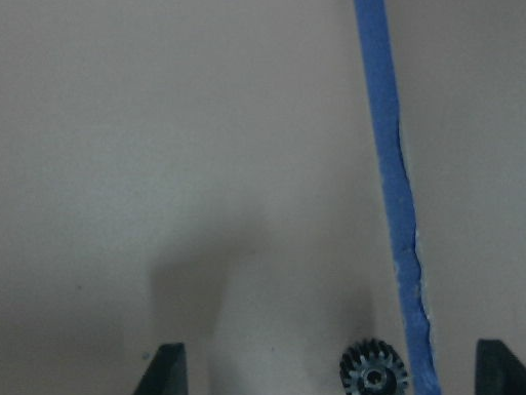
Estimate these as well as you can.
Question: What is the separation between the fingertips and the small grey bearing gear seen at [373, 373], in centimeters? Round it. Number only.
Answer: 2

